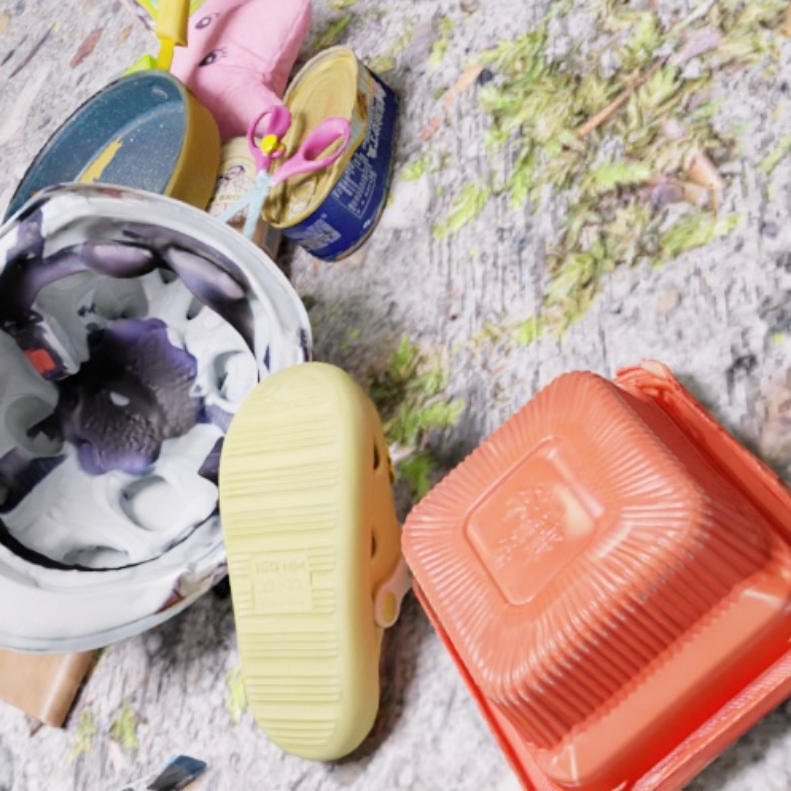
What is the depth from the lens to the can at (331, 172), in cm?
95.6
